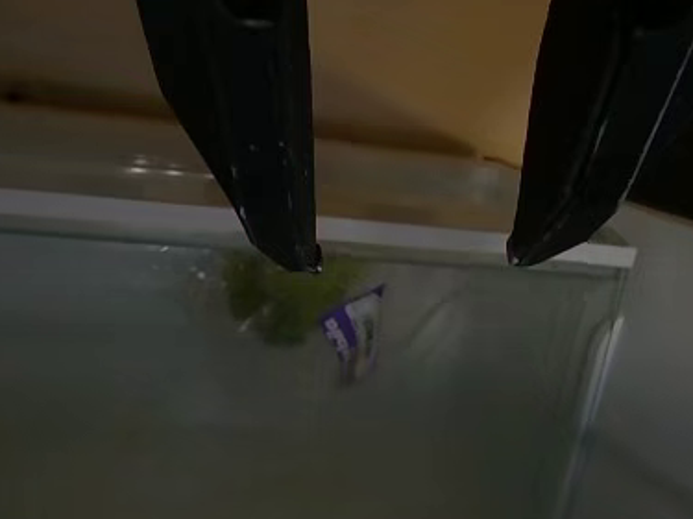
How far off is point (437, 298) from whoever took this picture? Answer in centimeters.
45.1 centimetres.
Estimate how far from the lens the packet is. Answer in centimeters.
55.1 centimetres.
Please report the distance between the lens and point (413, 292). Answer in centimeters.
44.4 centimetres.
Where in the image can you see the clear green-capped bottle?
I can't spot any clear green-capped bottle.
